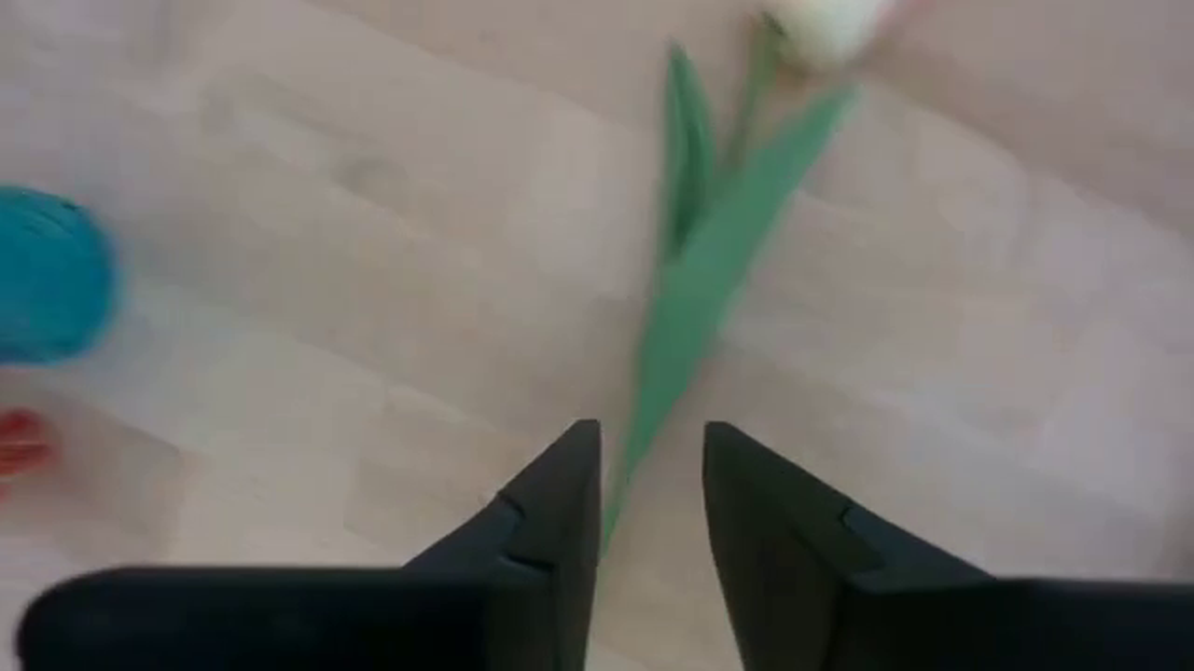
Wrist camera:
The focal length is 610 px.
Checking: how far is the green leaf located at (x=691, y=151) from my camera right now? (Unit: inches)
About 7 inches

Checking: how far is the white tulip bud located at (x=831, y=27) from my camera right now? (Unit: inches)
About 6 inches

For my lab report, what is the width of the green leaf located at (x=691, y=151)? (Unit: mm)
About 14 millimetres

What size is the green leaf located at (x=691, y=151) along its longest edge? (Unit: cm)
About 5 centimetres

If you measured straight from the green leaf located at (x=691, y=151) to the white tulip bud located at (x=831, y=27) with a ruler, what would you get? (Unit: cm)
About 5 centimetres

